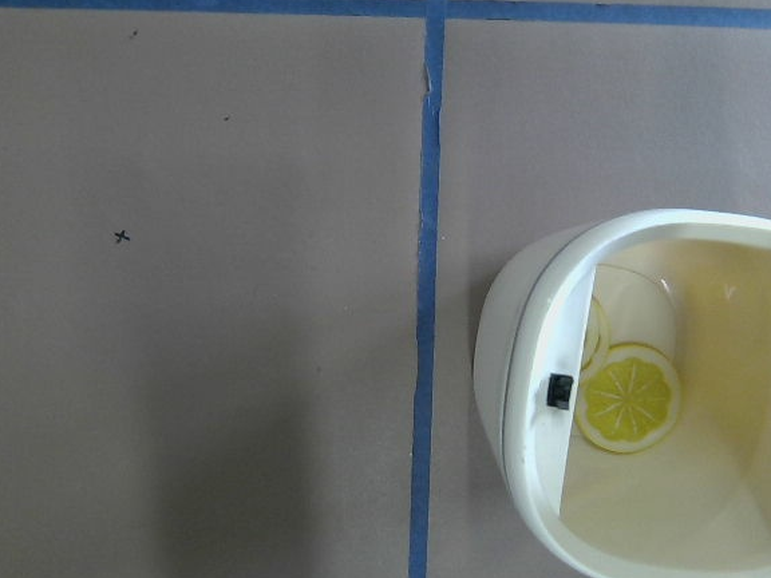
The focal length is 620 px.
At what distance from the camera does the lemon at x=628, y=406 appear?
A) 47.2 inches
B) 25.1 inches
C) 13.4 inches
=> C
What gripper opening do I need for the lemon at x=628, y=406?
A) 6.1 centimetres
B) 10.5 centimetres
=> A
